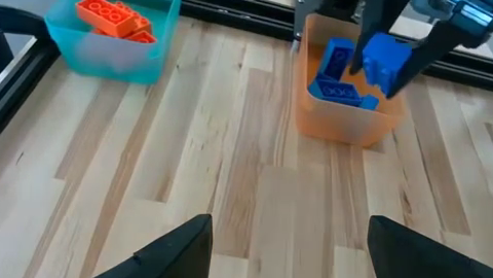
Query: Was the camera aimed too far left to have the teal tray at column 105, row 57 centred?
Options: yes | no
Result: no
Query: To slide the blue block at column 390, row 53 away from the centre of the photo, which side of it should I push, right or left?
Options: right | left
Result: left
